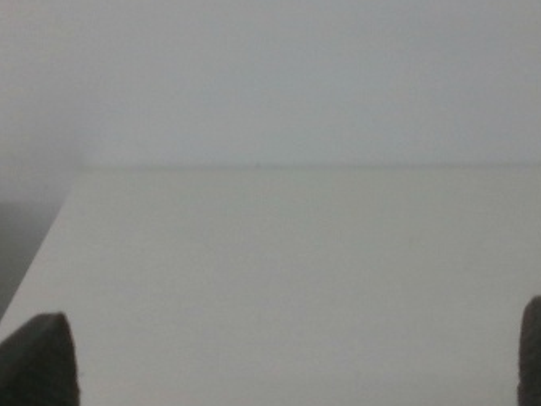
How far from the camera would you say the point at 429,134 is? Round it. ~0.66 meters
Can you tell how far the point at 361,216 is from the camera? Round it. ~0.61 meters
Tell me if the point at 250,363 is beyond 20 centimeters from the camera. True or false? True
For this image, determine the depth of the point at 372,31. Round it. ~0.61 meters
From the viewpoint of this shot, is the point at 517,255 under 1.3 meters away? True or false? True
